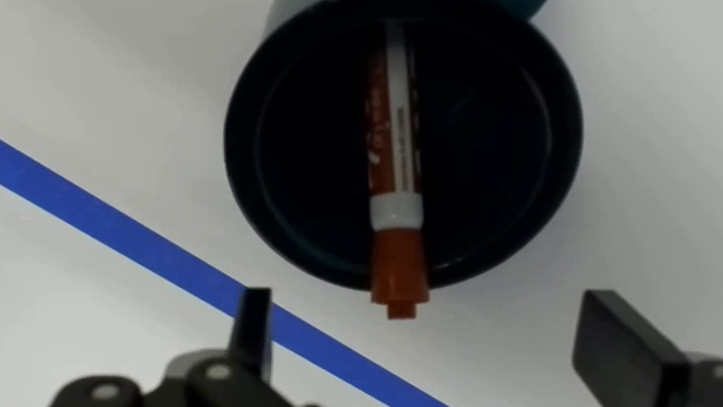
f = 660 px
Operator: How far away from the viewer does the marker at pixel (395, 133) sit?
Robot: Roughly 21.4 cm from the viewpoint.
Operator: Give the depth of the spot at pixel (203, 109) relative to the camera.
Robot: Approximately 29.0 cm.
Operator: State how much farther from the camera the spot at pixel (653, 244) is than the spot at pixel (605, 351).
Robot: 18.3 cm behind.
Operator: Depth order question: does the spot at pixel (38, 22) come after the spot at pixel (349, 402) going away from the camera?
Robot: No
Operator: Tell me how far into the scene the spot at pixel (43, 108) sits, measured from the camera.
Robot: Close to 28.7 cm.
